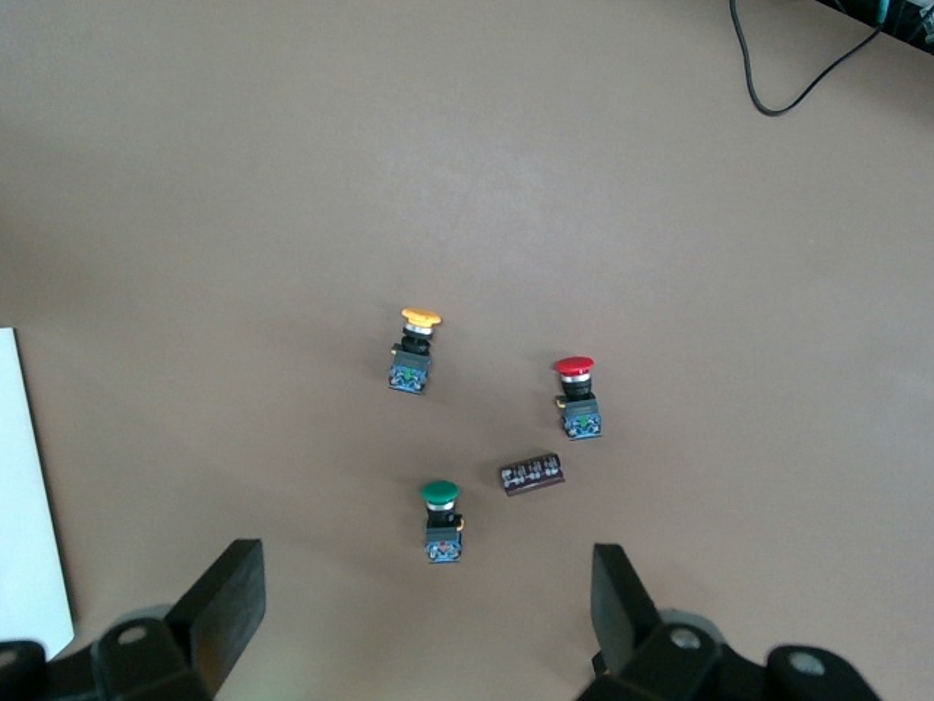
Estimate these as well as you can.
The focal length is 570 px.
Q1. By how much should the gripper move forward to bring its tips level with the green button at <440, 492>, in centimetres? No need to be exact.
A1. 40 cm in the pointing direction.

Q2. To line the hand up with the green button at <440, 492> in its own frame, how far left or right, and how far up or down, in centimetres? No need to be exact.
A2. You'd move 2 cm left and 13 cm down.

